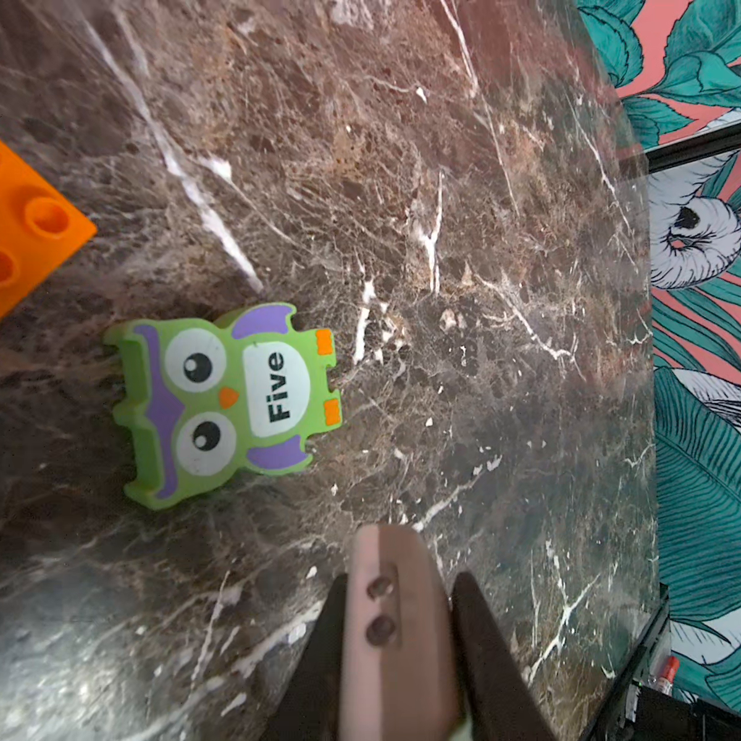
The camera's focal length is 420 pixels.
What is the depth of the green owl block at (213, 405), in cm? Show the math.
True size ≈ 6.7 cm
Edge pixels: (115, 418), (332, 391)
Size in pixels = sqrt((332 - 115)^2 + (418 - 391)^2) = 219 px
Distance from the camera = focal length * true size / size in pixels = 420 * 6.7 / 219 = 12.8 cm
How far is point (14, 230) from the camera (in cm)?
9.7
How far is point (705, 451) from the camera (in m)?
0.712
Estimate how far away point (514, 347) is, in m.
0.318
